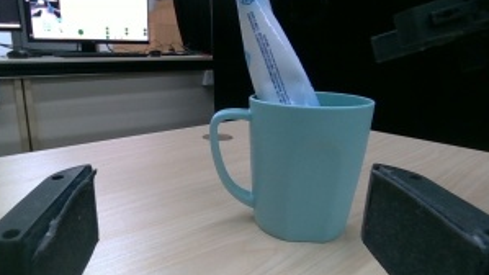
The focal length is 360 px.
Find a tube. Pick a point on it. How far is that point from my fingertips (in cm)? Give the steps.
Where the fingertips would meet: pixel (225, 185), depth ≈ 11.4 cm
Tube: pixel (282, 84), depth ≈ 26.2 cm
Forward = object depth − fingertip depth = 26.2 − 11.4 = 14.8 cm
Right of the fingertips ≈ 5.5 cm
Down from the fingertips ≈ -6.5 cm
Distance = √(forward² + right² + down²) = √(14.8² + 5.5² + (-6.5)²) = 17.1 cm
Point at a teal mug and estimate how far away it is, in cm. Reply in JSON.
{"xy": [308, 139], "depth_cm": 23.5}
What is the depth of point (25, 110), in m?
1.379
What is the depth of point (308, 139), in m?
0.235
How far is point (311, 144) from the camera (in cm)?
23.6
